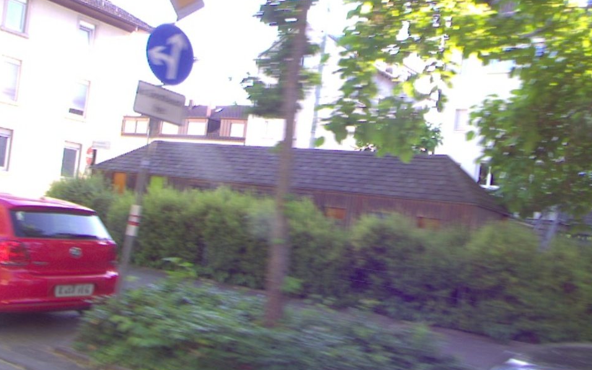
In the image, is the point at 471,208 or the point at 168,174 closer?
the point at 471,208

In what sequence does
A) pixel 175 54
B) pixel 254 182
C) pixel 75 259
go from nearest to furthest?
pixel 175 54, pixel 75 259, pixel 254 182

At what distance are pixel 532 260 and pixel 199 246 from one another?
630cm

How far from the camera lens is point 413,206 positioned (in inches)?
430

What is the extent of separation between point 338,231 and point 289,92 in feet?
16.6

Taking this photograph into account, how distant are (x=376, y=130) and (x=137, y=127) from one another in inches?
2131

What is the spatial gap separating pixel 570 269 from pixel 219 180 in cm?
796

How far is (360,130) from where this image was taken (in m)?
8.82

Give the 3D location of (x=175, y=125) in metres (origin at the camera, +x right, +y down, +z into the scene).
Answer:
(-1.20, -0.57, 6.33)

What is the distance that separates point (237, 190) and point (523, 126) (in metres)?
5.95

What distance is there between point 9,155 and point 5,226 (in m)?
23.5

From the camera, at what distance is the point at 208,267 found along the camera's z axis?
455 inches

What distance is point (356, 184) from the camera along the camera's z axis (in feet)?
38.9

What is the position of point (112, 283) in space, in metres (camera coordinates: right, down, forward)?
(-2.16, 1.13, 7.35)

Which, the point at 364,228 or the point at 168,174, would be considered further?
the point at 168,174

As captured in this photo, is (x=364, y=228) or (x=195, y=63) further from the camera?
(x=364, y=228)

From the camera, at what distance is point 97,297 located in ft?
23.4

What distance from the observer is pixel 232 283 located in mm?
11005

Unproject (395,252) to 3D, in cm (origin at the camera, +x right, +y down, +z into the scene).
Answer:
(152, 100, 917)

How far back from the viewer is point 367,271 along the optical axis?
9.97 meters

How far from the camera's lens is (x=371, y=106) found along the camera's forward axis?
8.89 meters

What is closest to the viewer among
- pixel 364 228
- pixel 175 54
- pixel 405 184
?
pixel 175 54

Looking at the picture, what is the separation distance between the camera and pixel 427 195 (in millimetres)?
10861
